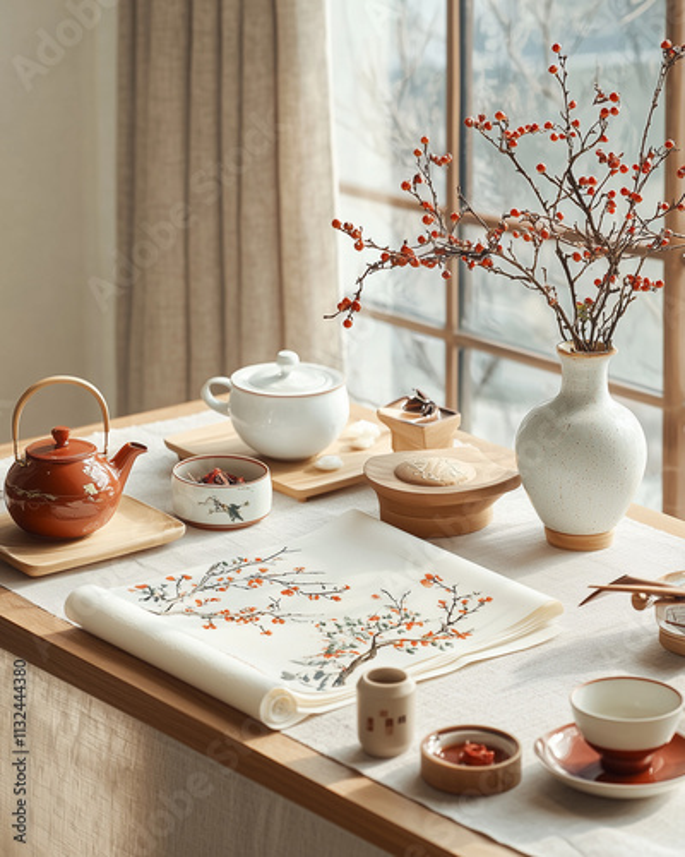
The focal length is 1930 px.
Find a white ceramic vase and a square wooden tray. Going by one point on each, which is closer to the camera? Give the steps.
White ceramic vase: at (581, 455), depth ≈ 202.4 cm
Square wooden tray: at (288, 470), depth ≈ 227.7 cm
Compare the depths: 202.4 < 227.7
Closer to the camera: white ceramic vase
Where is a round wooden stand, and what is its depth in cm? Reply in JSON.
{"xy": [440, 497], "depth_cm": 206.9}
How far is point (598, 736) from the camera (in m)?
1.647
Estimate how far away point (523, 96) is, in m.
2.929
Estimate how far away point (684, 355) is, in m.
2.747
